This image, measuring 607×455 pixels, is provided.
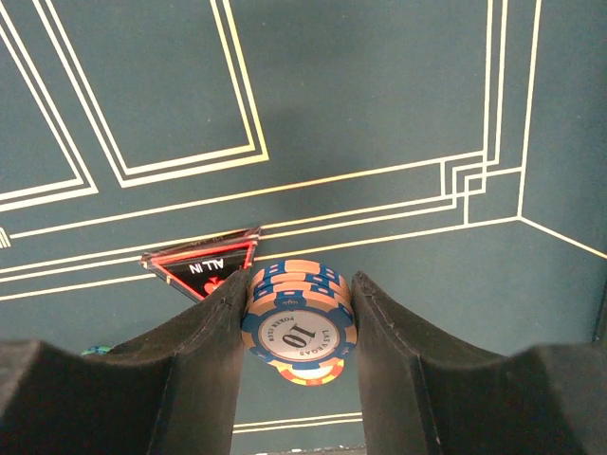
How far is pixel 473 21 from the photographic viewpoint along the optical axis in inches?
5.95

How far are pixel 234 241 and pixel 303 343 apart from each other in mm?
86

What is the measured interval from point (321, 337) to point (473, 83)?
0.420ft

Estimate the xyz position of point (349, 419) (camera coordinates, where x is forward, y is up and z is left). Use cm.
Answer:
(28.4, -14.5, -3.5)

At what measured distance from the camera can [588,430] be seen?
31mm

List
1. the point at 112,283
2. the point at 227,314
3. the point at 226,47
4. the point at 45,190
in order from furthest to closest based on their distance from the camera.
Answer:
1. the point at 112,283
2. the point at 45,190
3. the point at 226,47
4. the point at 227,314

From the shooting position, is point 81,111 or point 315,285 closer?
point 315,285

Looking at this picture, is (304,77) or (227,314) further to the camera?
(304,77)

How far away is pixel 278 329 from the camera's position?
0.419 ft

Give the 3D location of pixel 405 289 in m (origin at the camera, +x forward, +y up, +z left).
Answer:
(0.221, -0.035, -0.060)

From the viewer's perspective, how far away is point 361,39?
0.155 m

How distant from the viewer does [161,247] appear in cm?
20.9

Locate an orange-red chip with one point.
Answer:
[308, 373]

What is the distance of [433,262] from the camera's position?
0.211 meters

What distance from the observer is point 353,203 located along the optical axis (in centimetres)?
19.3

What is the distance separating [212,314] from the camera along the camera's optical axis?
99 millimetres

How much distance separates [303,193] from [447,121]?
7.6 cm

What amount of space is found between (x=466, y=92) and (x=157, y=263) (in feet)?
0.583
